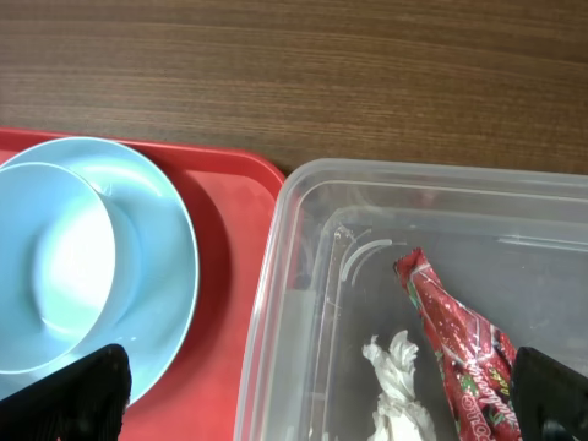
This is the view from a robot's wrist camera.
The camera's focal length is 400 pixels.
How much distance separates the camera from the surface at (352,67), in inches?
11 in or so.
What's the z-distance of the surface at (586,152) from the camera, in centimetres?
It's 23 cm away.
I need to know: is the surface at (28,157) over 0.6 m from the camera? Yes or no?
No
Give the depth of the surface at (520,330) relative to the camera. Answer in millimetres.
Depth: 219 mm.
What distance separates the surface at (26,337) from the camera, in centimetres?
Depth: 26 cm.
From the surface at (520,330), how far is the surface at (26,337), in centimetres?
It's about 30 cm.
